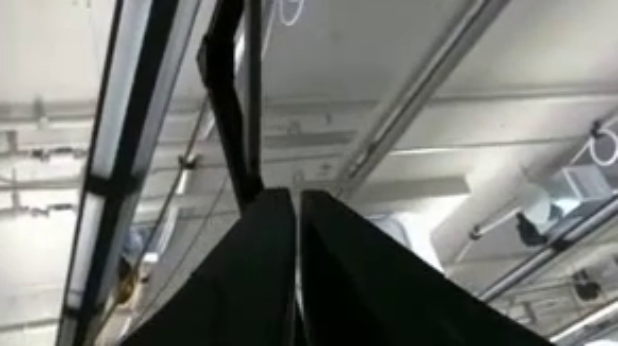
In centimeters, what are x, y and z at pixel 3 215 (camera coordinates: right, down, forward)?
(-135.5, 19.1, 295.3)

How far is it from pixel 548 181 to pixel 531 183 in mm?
109

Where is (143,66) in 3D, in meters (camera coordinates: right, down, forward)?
(-0.433, -0.276, 1.746)

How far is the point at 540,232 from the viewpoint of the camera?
4.80m

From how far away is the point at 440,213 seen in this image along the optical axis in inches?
174.63

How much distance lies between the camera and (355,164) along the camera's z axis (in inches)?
137.40

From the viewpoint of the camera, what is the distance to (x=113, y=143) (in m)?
2.02

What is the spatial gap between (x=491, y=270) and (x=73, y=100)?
3761 millimetres

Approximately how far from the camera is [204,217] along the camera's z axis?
3.61 meters

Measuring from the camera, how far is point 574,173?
4.60m

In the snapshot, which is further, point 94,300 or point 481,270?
point 481,270

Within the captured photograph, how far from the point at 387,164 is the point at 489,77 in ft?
2.48

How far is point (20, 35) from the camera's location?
90.15 inches

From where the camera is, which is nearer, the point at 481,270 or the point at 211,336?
the point at 211,336

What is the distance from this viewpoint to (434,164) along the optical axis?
4.08 metres

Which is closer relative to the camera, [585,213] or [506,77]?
[506,77]

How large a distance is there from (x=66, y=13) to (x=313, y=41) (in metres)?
1.01

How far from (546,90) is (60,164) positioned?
2514 millimetres

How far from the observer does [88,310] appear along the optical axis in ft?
9.36

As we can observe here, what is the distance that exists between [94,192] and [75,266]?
54.6 cm

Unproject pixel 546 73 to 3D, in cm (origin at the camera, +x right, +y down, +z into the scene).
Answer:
(120.4, -51.9, 362.8)

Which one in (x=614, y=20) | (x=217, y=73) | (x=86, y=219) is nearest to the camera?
(x=217, y=73)

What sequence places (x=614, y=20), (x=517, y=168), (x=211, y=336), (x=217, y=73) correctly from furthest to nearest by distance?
(x=517, y=168)
(x=614, y=20)
(x=217, y=73)
(x=211, y=336)
